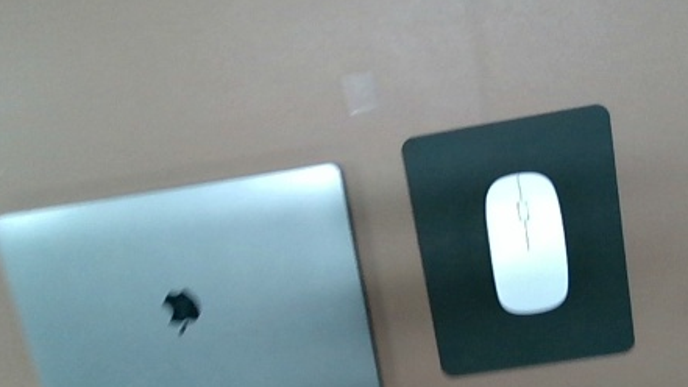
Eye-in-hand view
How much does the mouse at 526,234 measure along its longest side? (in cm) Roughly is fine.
About 12 centimetres.
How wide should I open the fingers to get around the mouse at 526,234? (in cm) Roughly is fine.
Something like 6 centimetres.
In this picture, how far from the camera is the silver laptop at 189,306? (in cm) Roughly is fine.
I'd estimate 51 centimetres.
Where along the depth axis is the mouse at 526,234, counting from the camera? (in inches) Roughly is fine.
Somewhere near 19 inches.
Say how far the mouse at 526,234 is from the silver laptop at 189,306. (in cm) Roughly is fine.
Roughly 29 centimetres in a straight line.
